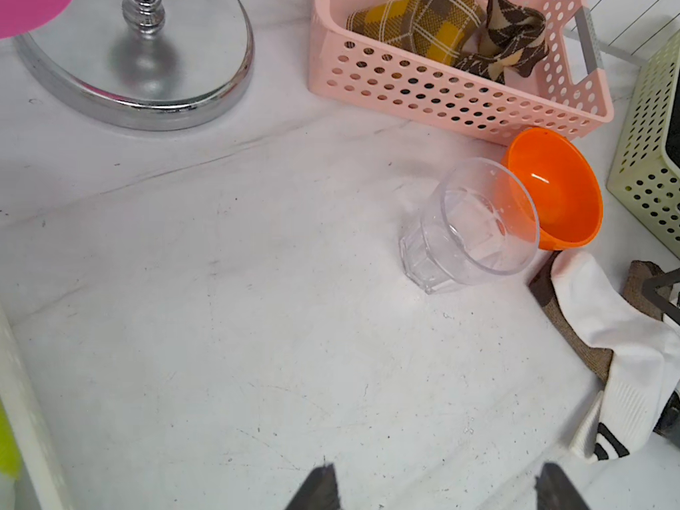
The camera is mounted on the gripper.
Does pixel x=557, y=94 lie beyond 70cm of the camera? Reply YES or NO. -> NO
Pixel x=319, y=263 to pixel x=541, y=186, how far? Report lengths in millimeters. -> 236mm
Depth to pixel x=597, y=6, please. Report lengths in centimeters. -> 54.7cm
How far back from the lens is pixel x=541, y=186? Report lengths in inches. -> 16.4in
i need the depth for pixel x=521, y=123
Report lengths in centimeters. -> 39.7cm
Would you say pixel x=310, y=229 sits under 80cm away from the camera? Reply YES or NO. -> YES
